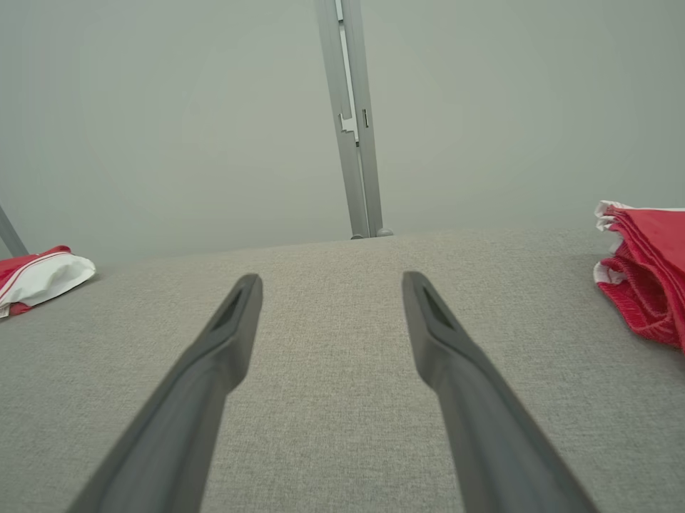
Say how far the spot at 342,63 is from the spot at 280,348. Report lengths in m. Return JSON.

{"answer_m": 0.512}

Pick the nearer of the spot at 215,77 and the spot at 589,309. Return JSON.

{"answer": "spot at 589,309"}

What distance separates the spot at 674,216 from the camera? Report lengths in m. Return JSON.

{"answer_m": 0.304}

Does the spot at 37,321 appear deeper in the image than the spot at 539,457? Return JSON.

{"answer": true}

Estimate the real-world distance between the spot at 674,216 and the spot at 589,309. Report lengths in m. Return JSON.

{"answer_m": 0.111}

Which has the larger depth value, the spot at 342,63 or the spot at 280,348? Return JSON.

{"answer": "spot at 342,63"}

